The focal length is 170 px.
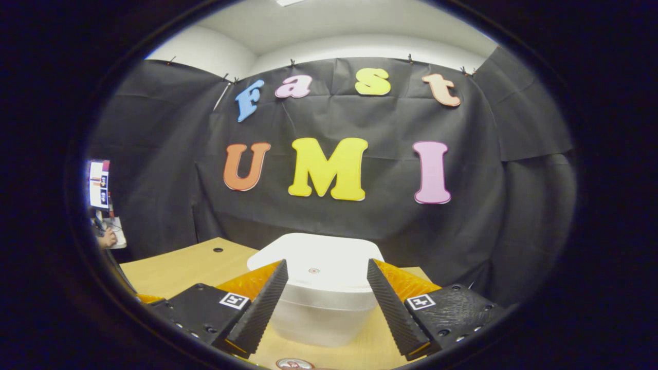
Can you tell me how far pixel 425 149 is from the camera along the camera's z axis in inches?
23.47

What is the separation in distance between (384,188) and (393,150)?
0.191m

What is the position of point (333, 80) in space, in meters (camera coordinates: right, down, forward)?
(0.017, -0.701, 0.710)

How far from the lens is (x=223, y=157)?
0.814 metres

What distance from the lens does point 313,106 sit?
0.732 meters

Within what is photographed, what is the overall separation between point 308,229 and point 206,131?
3.321 ft

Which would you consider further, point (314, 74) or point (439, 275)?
point (314, 74)

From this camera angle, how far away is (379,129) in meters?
0.665

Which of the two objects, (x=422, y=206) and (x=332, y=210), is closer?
(x=422, y=206)

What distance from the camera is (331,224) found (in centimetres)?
70.6

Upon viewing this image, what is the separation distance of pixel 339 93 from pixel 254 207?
2.605 feet

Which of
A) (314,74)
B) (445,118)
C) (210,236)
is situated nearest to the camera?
(445,118)

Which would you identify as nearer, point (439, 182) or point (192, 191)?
point (439, 182)

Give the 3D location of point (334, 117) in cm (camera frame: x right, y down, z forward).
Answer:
(1.7, -39.8, 70.7)

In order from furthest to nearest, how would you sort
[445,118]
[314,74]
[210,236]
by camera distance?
[210,236] > [314,74] > [445,118]

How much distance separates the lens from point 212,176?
2.654ft

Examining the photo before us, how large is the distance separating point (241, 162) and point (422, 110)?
38.78 inches

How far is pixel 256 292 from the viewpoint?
81 mm

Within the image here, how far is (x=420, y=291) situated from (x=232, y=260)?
2.564 feet

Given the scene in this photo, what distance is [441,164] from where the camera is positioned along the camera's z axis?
0.569 m

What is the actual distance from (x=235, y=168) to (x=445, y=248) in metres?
1.172

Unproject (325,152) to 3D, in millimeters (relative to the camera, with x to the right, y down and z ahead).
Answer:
(-25, -199, 710)

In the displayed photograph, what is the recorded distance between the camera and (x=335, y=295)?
0.161 metres
